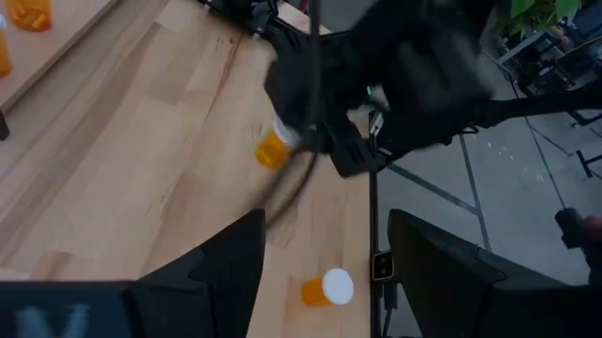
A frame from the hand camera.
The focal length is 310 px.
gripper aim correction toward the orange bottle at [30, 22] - 12.9 inches to the left; 3.9 inches up.
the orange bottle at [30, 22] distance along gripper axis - 11.5 inches.
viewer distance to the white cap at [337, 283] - 15.6 inches.
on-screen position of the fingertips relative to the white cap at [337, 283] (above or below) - Above.
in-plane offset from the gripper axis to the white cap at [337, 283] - 1.3 inches to the right; 8.5 inches down.
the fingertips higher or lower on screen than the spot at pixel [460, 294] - Higher.
